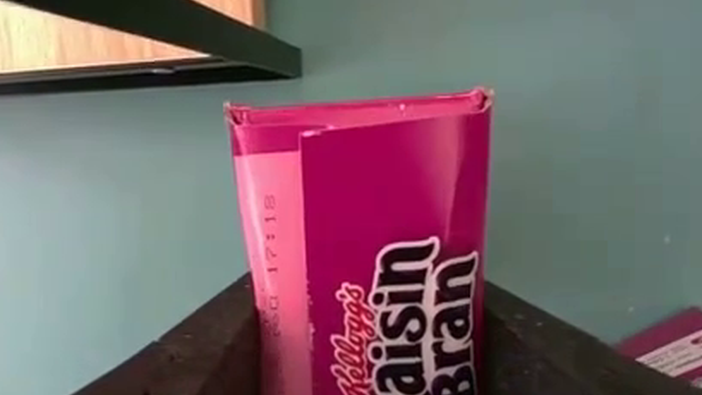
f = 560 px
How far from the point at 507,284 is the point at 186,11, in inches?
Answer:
5.5
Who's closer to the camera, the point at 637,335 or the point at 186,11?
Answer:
point at 186,11
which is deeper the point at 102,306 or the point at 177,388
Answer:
point at 102,306
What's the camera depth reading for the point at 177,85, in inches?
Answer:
8.2
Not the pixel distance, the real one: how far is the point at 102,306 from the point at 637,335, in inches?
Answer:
7.8
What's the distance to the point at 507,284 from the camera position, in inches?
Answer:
7.7
